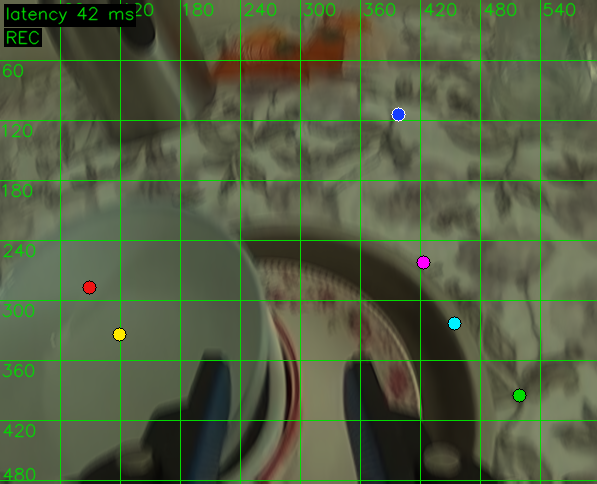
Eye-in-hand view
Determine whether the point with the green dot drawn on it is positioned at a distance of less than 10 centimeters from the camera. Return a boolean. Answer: False
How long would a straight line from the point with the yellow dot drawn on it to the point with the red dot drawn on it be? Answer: 2.3 centimeters
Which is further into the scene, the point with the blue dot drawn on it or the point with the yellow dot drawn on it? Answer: The point with the blue dot drawn on it
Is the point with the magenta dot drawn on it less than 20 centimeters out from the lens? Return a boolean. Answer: False
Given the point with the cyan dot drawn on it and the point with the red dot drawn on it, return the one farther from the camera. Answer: The point with the cyan dot drawn on it
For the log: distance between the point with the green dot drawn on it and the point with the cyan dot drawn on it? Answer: 7.6 centimeters
